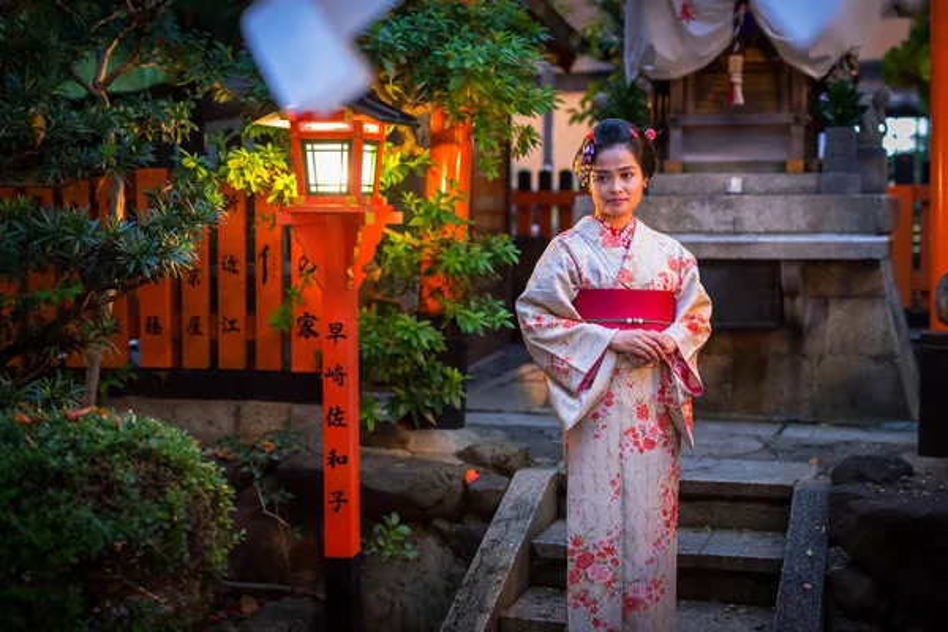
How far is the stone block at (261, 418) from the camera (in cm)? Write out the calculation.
Edge pixels: (236, 420), (291, 420)
Physical size ~ 39.0 cm
Size in the image = 291 - 236 = 55 px
Focal length ~ 1220 px
Depth = focal length * physical size / size in the image = 1220 * 39.0 / 55 = 865.1 cm
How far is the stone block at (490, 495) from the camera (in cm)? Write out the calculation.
Edge pixels: (494, 473), (474, 513)
Physical size ~ 29.0 cm
Size in the image = sqrt((494 - 474)**2 + (513 - 473)**2) = 45 px
Depth = focal length * physical size / size in the image = 1220 * 29.0 / 45 = 786.2 cm
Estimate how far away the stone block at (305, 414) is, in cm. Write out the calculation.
Edge pixels: (290, 413), (321, 414)
Physical size ~ 21.8 cm
Size in the image = sqrt((321 - 290)**2 + (414 - 413)**2) = 31 px
Depth = focal length * physical size / size in the image = 1220 * 21.8 / 31 = 857.9 cm
